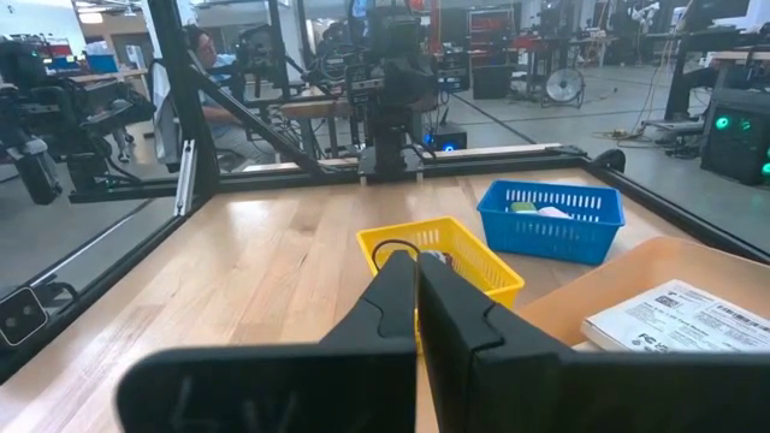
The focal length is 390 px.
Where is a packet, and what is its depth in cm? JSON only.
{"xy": [674, 315], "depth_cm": 30.0}
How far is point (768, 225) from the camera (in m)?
2.207
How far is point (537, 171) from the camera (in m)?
0.742
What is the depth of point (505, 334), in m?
0.066
